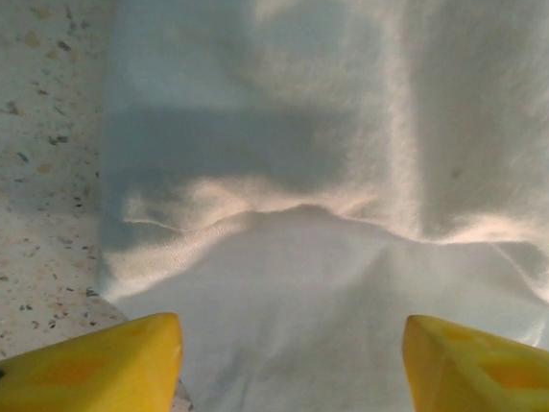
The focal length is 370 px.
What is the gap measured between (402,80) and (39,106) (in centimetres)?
9.9

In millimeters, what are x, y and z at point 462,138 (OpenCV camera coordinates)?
(56, -20, 109)

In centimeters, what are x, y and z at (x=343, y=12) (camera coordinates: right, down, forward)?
(1.8, -5.0, 9.5)

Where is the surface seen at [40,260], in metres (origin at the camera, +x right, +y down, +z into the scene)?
(-0.077, 0.018, 0.125)

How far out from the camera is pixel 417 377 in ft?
0.28

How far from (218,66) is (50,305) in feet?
0.34

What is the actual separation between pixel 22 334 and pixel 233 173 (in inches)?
4.21

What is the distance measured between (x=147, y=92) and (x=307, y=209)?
0.06m

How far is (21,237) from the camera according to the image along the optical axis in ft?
0.39

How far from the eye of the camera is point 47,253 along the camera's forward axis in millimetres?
124

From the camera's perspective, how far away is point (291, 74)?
0.318 ft

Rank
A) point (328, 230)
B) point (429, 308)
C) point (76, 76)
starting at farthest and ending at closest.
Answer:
point (429, 308), point (328, 230), point (76, 76)

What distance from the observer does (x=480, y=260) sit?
13.5 cm

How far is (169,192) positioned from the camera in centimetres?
10.1

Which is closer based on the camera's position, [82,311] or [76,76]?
[76,76]

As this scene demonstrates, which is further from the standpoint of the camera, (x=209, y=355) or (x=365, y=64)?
(x=209, y=355)

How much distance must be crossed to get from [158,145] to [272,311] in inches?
2.97

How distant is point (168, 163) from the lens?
3.99 inches

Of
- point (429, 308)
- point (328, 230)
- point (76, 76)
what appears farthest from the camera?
point (429, 308)

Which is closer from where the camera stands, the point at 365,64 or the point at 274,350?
the point at 365,64

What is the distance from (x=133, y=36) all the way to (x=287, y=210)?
0.209ft

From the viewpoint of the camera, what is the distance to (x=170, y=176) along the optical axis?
0.334ft

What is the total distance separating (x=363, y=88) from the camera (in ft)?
0.33
